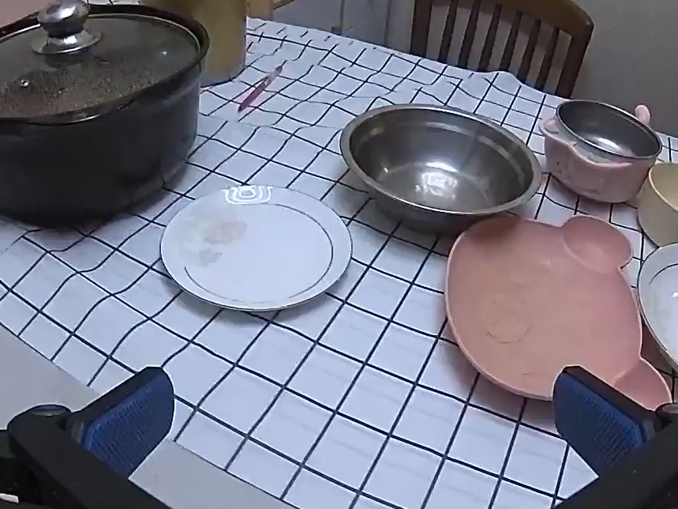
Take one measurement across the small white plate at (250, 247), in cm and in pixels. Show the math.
Physical size ≈ 15.7 cm
Opposite edges: (160, 248), (350, 248)
Size in pixels = 350 − 160 = 190 px
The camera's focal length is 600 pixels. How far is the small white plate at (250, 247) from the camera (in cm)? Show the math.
Distance from the camera = focal length × physical size ÷ size in pixels = 600 × 15.7 ÷ 190 = 49.6 cm
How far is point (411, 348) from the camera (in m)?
0.423
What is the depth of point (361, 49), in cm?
85.9
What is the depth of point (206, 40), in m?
0.520
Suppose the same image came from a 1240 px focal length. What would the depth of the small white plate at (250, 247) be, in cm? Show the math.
Distance from the camera = focal length × physical size ÷ size in pixels = 1240 × 15.7 ÷ 190 = 102.5 cm
